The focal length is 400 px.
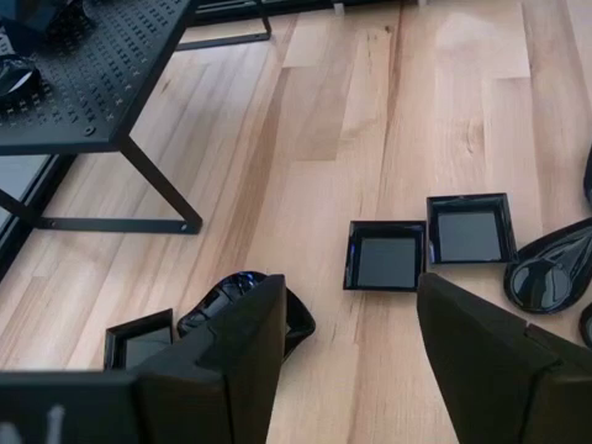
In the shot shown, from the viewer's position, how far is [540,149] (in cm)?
33.7

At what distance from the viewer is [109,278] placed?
1.304ft

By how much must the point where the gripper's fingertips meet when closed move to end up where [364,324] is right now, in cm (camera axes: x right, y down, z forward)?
(3.6, 5.8, 19.3)

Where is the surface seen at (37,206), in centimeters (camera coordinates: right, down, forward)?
(-29.5, -1.7, 47.2)

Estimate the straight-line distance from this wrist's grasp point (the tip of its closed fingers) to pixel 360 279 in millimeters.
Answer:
212

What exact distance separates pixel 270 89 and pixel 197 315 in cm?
29.2

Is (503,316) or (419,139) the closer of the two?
(503,316)

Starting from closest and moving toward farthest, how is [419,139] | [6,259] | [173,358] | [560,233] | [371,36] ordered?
[173,358], [560,233], [419,139], [6,259], [371,36]

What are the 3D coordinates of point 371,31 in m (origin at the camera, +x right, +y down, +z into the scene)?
(0.095, -0.237, 0.493)

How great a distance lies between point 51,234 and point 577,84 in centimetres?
56.5

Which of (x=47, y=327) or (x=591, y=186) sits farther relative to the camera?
(x=47, y=327)

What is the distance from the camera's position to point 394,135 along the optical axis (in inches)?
15.48

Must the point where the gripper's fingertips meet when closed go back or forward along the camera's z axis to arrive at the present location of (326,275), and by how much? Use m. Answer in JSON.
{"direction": "forward", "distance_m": 0.223}

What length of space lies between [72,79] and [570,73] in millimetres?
457

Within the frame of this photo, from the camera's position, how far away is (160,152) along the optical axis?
0.479 m

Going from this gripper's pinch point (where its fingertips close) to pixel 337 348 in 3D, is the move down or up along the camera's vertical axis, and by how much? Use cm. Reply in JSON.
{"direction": "down", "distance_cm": 7.5}

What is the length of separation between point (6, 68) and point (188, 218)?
0.646 ft

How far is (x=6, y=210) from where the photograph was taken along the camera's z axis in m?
0.433

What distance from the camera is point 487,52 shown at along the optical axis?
0.419 meters

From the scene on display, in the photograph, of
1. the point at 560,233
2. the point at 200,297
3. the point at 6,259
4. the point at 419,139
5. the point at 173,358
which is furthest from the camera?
the point at 6,259

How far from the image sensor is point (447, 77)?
0.416 metres

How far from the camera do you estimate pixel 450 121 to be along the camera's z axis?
0.382 meters

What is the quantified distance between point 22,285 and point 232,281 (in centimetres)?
25.1

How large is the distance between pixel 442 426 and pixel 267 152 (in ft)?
0.987

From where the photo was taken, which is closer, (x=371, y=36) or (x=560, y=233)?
(x=560, y=233)

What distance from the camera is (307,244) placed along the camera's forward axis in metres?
0.354

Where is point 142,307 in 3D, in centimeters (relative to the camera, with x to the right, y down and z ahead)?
(-13.8, 7.8, 36.7)
